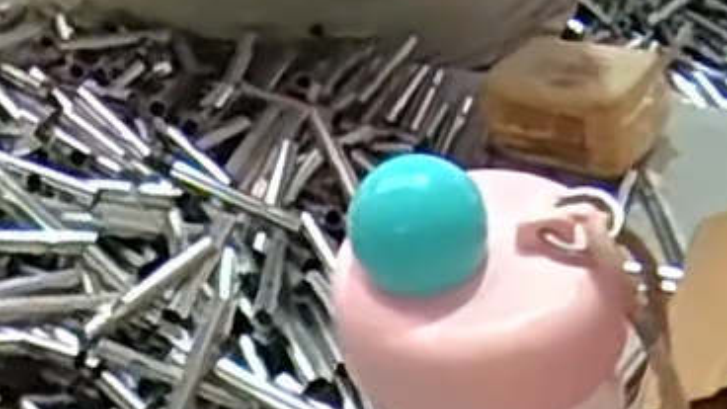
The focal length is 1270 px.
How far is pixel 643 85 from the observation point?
61.0 cm

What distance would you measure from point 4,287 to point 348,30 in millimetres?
291

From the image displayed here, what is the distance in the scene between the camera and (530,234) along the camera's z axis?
1.290 feet

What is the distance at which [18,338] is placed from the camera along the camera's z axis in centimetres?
50.2

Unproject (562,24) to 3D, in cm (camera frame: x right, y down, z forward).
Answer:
(14.3, -13.0, 91.6)

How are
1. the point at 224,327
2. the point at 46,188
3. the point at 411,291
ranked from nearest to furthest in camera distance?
the point at 411,291
the point at 224,327
the point at 46,188

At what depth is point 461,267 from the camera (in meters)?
0.39

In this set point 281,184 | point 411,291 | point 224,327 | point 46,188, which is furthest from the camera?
point 281,184

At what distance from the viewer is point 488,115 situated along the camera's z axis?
0.64 meters

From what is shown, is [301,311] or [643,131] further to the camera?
[643,131]

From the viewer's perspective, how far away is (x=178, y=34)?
0.73 m

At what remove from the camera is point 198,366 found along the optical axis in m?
0.51

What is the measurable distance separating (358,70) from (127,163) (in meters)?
0.17

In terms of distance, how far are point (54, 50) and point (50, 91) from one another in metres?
0.07

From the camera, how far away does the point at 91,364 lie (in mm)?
497

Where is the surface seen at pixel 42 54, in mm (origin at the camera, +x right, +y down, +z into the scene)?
(-177, -83, 694)

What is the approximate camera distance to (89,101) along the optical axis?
2.076ft

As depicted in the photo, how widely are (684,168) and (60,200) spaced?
12.00 inches

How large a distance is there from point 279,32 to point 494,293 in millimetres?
375

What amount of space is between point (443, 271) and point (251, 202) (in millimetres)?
214

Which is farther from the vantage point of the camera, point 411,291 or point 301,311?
point 301,311

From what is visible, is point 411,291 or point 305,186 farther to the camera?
point 305,186

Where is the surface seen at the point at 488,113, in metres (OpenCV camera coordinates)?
(0.063, -0.046, 0.638)
